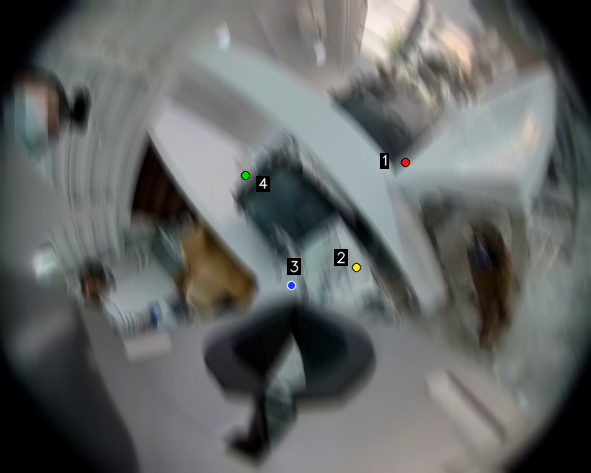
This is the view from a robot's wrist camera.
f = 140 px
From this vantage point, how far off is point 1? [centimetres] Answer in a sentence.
I'd estimate 40.5cm.
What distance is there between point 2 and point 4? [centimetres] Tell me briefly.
approx 216.6cm
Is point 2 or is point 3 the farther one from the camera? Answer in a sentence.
The farther one is point 3.
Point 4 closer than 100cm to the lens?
No
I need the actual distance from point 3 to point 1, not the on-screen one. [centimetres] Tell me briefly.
66.5cm
